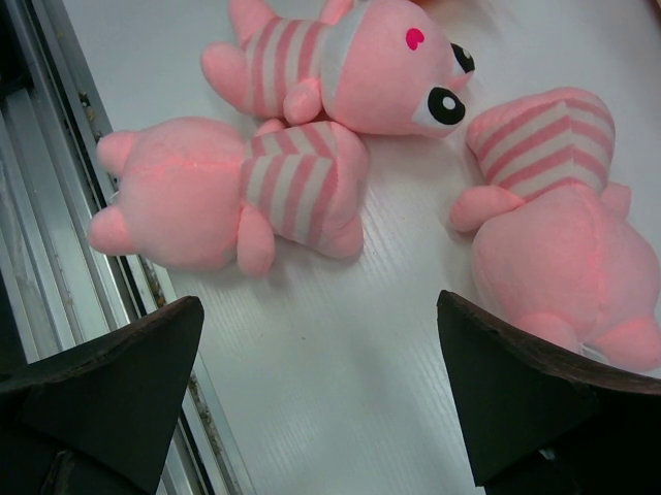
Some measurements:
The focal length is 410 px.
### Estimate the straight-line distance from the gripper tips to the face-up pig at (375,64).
I'd put it at 0.185 m.

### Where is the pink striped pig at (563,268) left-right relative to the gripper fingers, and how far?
Approximately 0.136 m to the right.

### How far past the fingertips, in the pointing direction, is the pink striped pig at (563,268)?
It's 0.057 m.

